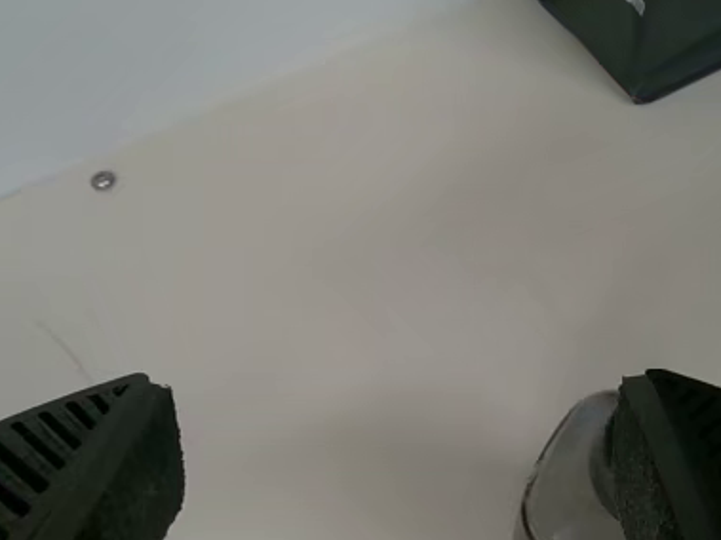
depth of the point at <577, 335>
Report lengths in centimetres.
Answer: I'd say 39.0 centimetres.
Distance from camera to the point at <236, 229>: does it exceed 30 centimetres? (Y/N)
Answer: Y
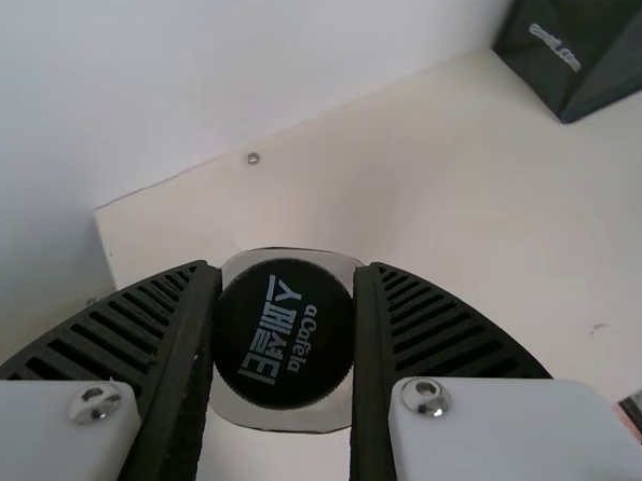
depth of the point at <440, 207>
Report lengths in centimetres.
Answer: I'd say 41.5 centimetres.
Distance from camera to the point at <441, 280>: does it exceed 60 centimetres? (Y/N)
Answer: N
